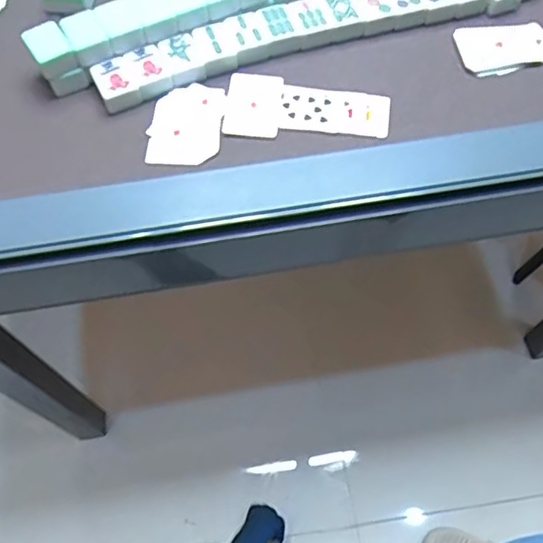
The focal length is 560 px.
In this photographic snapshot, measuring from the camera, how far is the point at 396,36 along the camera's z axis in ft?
2.182

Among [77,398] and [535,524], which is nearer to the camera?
[77,398]

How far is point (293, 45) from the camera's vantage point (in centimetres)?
66.0

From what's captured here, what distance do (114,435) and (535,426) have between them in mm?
953

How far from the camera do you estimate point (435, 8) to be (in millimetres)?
666

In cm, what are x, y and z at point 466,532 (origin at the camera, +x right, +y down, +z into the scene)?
(38.6, 51.7, 110.8)

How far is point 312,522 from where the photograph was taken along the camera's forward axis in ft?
3.662

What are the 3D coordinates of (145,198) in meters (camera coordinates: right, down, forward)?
(-0.128, -0.074, 0.571)

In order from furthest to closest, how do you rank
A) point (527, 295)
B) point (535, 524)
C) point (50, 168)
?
point (527, 295)
point (535, 524)
point (50, 168)

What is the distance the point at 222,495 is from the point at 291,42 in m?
0.883

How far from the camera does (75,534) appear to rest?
1150 mm

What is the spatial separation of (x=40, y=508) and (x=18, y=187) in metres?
0.846

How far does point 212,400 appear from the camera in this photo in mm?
1259

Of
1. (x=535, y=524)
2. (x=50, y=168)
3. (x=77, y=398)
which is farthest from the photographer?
(x=535, y=524)

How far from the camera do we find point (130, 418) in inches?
47.79

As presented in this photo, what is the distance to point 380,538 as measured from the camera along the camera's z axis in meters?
1.116

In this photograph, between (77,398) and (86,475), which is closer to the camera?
(77,398)

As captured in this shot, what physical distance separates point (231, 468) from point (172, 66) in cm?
84.0

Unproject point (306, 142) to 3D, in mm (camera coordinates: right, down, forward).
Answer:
(38, -139, 602)

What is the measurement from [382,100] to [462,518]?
900 mm

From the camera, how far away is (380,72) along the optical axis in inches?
25.39

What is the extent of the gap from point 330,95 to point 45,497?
1.024m
